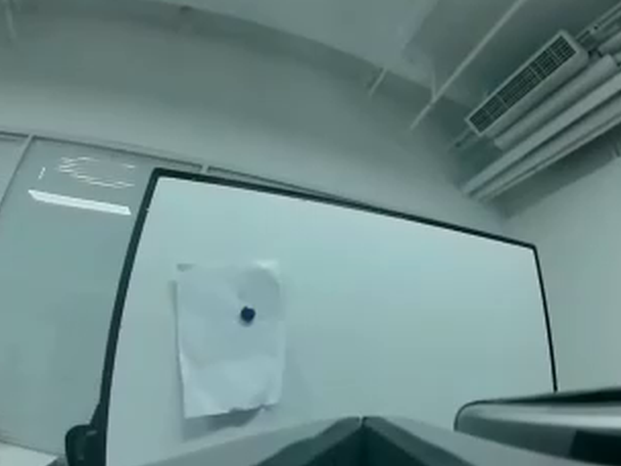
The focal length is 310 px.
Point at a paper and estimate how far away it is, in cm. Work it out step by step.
Location: (227, 340)
Endpoints: (176, 343), (284, 336)
Size in pixels = sqrt((284 - 176)**2 + (343 - 336)**2) = 108 px
True size ~ 21.0 cm
Distance from the camera = focal length * true size / size in pixels = 310 * 21.0 / 108 = 60.3 cm
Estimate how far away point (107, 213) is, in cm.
130.1
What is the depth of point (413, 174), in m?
2.30
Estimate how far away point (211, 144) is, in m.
1.66
